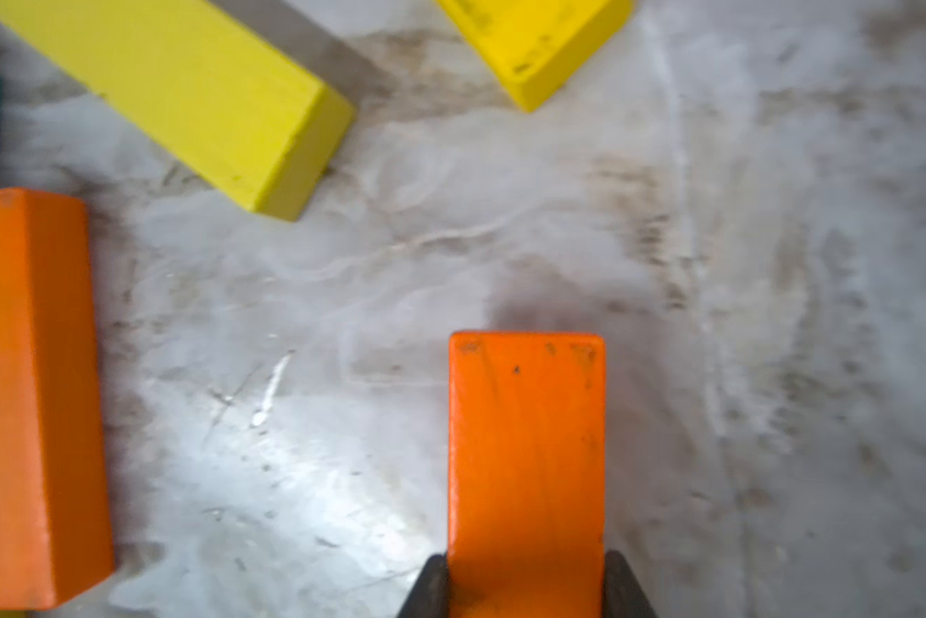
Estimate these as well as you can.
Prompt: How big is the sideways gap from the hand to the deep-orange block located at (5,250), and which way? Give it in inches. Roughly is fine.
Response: 5 inches to the left

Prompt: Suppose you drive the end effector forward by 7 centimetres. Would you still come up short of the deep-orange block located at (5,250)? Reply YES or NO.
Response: NO

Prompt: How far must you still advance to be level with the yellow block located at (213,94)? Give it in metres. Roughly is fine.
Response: 0.04 metres

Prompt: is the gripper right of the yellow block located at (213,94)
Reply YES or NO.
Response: YES

